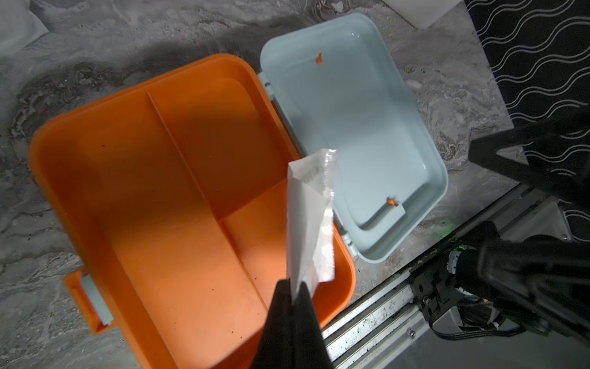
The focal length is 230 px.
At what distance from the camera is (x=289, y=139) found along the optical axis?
19.3 centimetres

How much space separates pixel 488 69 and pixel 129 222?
62.7cm

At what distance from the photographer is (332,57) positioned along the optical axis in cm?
25.0

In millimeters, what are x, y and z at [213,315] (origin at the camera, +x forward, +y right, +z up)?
(194, -65, -97)

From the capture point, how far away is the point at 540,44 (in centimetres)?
41.2

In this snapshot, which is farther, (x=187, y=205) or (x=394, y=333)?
(x=394, y=333)

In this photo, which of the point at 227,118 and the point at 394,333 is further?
the point at 394,333

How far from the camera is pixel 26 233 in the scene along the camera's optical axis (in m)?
0.24

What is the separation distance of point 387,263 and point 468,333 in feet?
0.52

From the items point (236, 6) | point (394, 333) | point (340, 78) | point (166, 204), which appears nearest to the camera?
point (166, 204)

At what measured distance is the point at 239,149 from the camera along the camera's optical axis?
203 mm

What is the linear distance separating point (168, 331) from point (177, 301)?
0.02m

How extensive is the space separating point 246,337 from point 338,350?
0.19 meters

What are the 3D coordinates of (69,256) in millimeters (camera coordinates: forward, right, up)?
(251, -238, -70)

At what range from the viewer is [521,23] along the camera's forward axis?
42.3 cm

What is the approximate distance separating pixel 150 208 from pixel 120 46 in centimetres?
21.8

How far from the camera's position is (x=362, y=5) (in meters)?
0.37

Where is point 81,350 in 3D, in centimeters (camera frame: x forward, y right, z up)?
(25.3, -22.0, -15.9)

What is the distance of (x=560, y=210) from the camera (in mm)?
489

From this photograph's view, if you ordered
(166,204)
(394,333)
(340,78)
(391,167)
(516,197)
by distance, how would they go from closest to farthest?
(166,204) < (340,78) < (391,167) < (394,333) < (516,197)

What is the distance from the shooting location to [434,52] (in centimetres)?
41.1

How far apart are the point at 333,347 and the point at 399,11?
50.8 centimetres

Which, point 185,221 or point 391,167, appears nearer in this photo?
point 185,221
